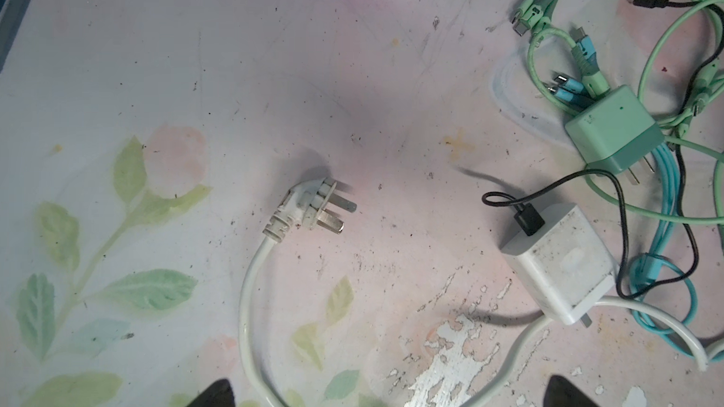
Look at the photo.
If the green charger @ column 613, row 130 were dragged vertically to the bottom of the photo, would the bottom-right quarter contain it?
[a] yes [b] no
Answer:
[a]
In a NumPy image array indexed as img[row, col] with row 0 at the top, is the row index of the three-pin plug @ column 313, row 209 larger than that of the green charger @ column 613, row 130?
[a] no [b] yes
Answer:
[b]
Suppose the three-pin plug @ column 313, row 209 is to be moved into the green charger @ column 613, row 130's column of the photo. Is the needed shift toward the left?
[a] no [b] yes
Answer:
[a]
